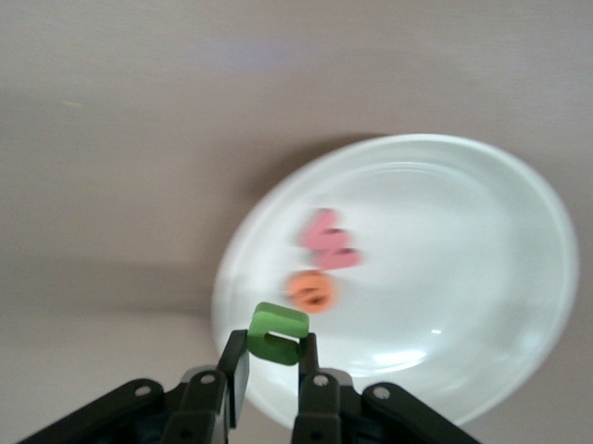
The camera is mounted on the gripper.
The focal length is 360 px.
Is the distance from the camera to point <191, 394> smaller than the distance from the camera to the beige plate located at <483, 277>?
Yes
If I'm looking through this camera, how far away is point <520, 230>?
0.199 m from the camera.
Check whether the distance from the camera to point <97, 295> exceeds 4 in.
Yes
